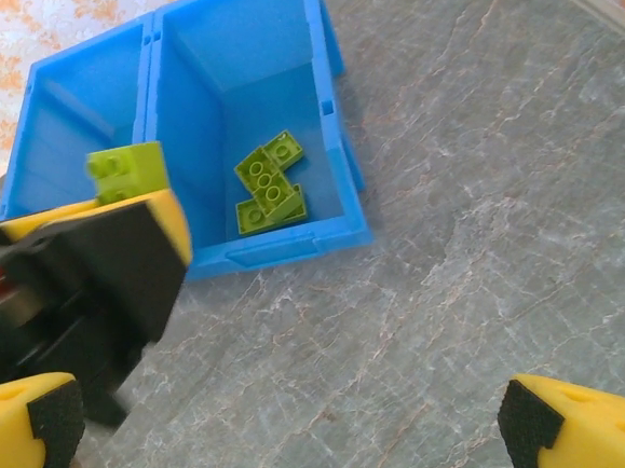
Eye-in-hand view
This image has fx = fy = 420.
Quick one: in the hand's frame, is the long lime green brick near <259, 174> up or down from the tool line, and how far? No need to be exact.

Move the gripper 41 millimeters down.

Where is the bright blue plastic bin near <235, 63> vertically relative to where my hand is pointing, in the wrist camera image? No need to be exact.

Moving 42 millimeters up aligns it.

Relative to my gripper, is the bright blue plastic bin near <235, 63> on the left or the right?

Looks like left.

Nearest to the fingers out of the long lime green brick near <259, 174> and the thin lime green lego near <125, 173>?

The thin lime green lego, it's closer.

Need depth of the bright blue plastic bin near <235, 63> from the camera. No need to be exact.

It's about 438 millimeters away.

